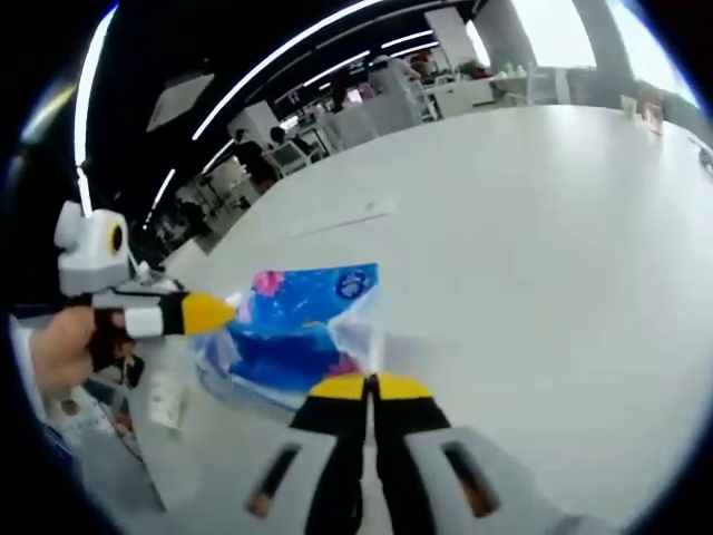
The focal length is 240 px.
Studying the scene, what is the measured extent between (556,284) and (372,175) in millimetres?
439

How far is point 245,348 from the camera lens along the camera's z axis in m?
0.148

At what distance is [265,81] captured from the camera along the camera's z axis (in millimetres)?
3527

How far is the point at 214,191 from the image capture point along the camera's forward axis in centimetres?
454.9

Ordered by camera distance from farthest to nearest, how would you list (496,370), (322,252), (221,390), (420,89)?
(420,89) → (322,252) → (221,390) → (496,370)

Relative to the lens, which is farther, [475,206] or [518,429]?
[475,206]

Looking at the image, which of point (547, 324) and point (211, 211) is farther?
point (211, 211)

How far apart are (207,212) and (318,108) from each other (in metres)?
3.837

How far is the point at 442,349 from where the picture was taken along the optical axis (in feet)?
0.538

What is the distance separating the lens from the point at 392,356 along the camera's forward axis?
179mm

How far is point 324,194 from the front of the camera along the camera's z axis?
1.792 feet

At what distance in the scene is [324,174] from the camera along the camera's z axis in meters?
0.715

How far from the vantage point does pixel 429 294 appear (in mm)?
206

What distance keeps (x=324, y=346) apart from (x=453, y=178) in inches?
12.85

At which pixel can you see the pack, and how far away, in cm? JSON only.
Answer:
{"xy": [295, 329], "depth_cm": 14.3}

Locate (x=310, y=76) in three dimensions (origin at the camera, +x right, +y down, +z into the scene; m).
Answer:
(-1.270, -4.396, 3.795)

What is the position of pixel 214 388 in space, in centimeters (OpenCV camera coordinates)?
(-20.6, 15.9, 23.7)

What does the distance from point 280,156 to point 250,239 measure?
254.5 cm
